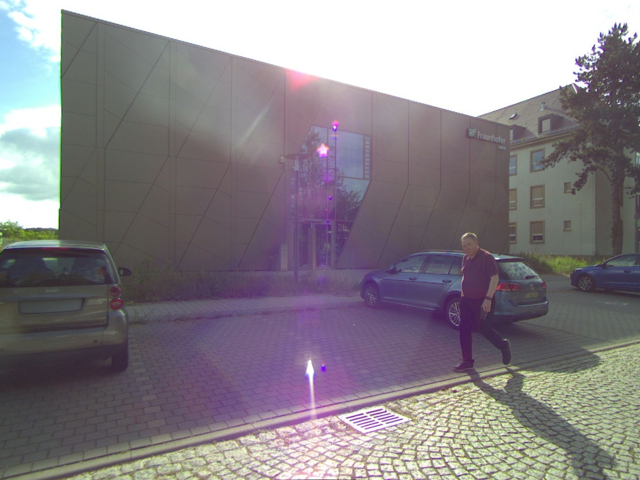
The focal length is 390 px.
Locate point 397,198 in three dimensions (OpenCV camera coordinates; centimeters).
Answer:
(471, -242, 2373)

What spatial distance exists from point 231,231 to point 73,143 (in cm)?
707

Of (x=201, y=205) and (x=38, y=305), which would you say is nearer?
(x=38, y=305)

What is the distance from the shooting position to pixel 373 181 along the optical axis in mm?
22776

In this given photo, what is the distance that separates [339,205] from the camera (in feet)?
154

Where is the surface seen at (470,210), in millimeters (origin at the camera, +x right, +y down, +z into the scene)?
(10293, -1965, 26843)

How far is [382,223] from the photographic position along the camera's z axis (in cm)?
2315

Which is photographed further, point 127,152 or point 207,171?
point 207,171

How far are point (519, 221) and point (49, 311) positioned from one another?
43.3 metres

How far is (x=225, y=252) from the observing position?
18.5 m

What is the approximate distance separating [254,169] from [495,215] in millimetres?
18112

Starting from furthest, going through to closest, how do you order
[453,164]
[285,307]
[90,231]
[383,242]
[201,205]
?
[453,164] → [383,242] → [201,205] → [90,231] → [285,307]

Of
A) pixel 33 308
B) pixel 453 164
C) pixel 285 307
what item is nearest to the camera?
pixel 33 308

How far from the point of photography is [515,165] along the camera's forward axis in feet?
134

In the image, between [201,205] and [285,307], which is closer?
[285,307]

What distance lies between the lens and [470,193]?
26.9m

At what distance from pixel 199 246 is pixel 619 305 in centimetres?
1561

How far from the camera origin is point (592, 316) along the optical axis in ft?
29.9

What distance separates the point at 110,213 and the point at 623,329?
17113 mm

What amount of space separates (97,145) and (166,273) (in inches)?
320

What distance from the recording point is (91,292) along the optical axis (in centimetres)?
467

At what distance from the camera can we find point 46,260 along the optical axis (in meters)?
4.50

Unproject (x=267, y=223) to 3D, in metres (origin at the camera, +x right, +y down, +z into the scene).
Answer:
(-2.59, -0.80, 19.51)
